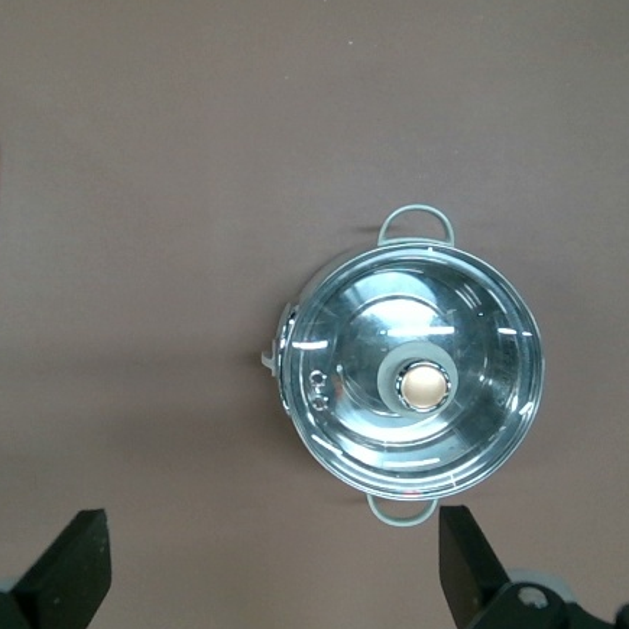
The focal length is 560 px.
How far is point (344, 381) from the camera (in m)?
0.589
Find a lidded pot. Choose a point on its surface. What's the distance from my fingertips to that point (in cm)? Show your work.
Where the fingertips would meet: pixel (274, 516), depth ≈ 16.4 cm
Lidded pot: pixel (411, 383), depth ≈ 46.7 cm
Forward = object depth - fingertip depth = 46.7 - 16.4 = 30.3 cm
Right of the fingertips ≈ 9.4 cm
Down from the fingertips ≈ -0.1 cm
Distance = √(forward² + right² + down²) = √(30.3² + 9.4² + (-0.1)²) = 31.7 cm
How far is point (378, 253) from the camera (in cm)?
51.2
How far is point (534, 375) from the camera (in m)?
0.527
